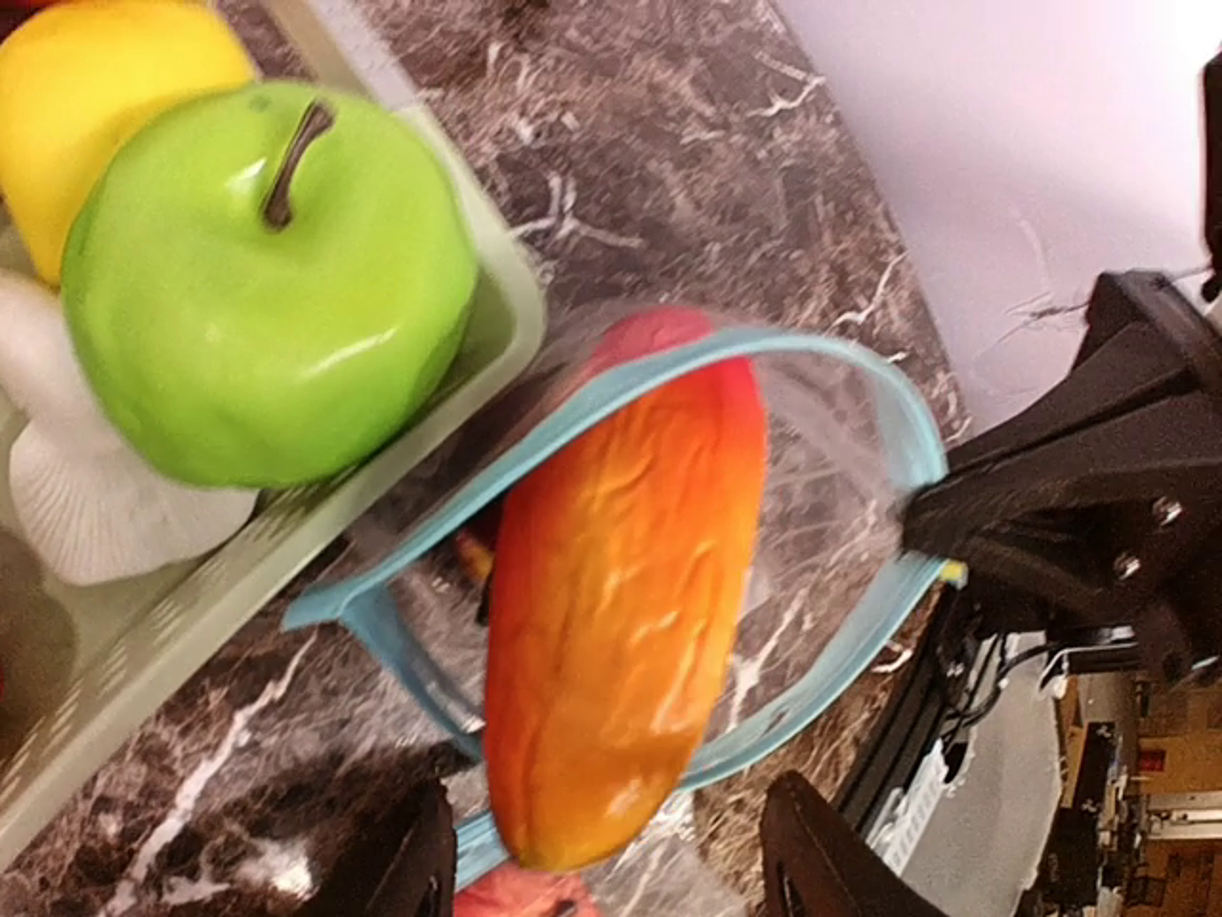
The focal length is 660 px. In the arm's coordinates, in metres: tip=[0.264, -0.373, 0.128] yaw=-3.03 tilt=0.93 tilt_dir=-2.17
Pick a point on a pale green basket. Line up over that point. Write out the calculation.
Pale green basket: pixel (83, 654)
Spot straight below the gripper: (610, 808)
Error right in the image: about -0.082 m
Error up in the image: about 0.015 m
Image right, in the arm's axes = (cos(yaw), sin(yaw)) = (cos(-3.03), sin(-3.03)) = (-0.994, -0.111)
Image up, in the arm's axes = (-sin(yaw), cos(yaw)) = (0.111, -0.994)
Move = error right * image right + error up * image up = -0.082 * (-0.994, -0.111) + 0.015 * (0.111, -0.994) = (0.083, -0.006) m
Goal = tip + move = (0.264, -0.373) + (0.083, -0.006) = (0.347, -0.379) m
Distance to move = sqrt(0.083^2 + (-0.006)^2) = 0.083 m
Lined up before the move (within 0.02 m)? 0.083 >= 0.02, so no
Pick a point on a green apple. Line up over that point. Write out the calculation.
Green apple: pixel (273, 268)
Spot straight below the gripper: (610, 808)
Error right in the image: about -0.053 m
Error up in the image: about 0.079 m
Image right, in the arm's axes = (cos(yaw), sin(yaw)) = (cos(-3.03), sin(-3.03)) = (-0.994, -0.111)
Image up, in the arm's axes = (-sin(yaw), cos(yaw)) = (0.111, -0.994)
Move = error right * image right + error up * image up = -0.053 * (-0.994, -0.111) + 0.079 * (0.111, -0.994) = (0.061, -0.073) m
Goal = tip + move = (0.264, -0.373) + (0.061, -0.073) = (0.325, -0.446) m
Distance to move = sqrt(0.061^2 + (-0.073)^2) = 0.095 m
Lined up before the move (within 0.02 m)? 0.095 >= 0.02, so no
